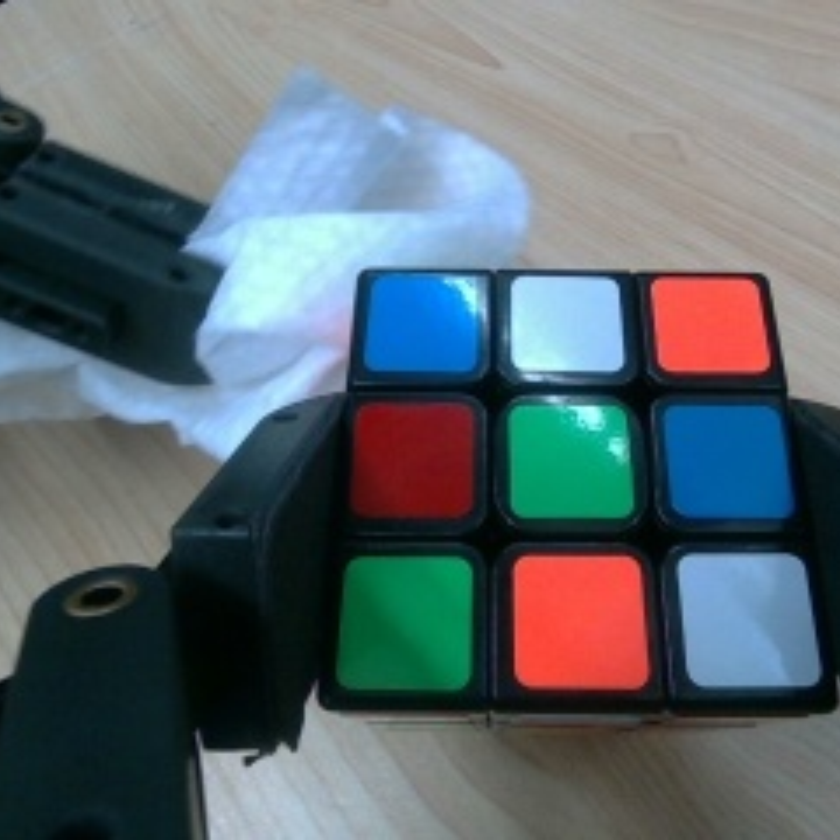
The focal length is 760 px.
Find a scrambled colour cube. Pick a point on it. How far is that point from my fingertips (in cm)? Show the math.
Where the fingertips would meet: at (545, 464), depth ~ 11.2 cm
Scrambled colour cube: at (568, 481), depth ~ 8.0 cm
Forward = object depth - fingertip depth = 8.0 - 11.2 = -3.2 cm
Right of the fingertips ~ 0.0 cm
Down from the fingertips ~ 0.0 cm
Distance = sqrt(forward**2 + right**2 + down**2) = sqrt((-3.2)**2 + 0.0**2 + 0.0**2) = 3.2 cm
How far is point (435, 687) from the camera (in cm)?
7.3
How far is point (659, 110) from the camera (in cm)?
25.2
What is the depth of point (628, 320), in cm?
8.9
